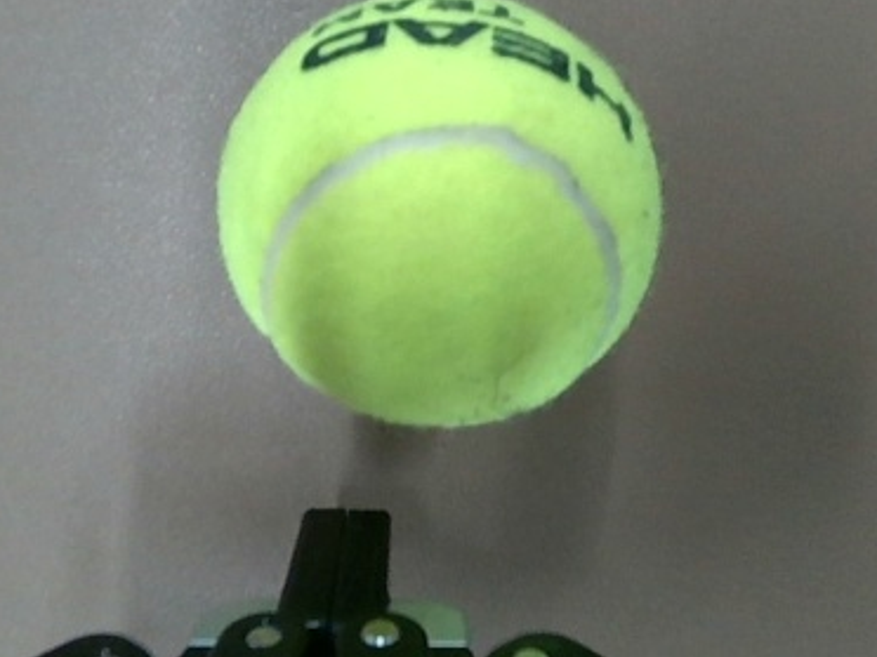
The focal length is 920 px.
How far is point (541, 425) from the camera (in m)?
0.168
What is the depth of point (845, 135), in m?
0.166
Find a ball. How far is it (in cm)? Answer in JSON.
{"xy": [442, 208], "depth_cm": 11.3}
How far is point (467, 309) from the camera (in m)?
0.117
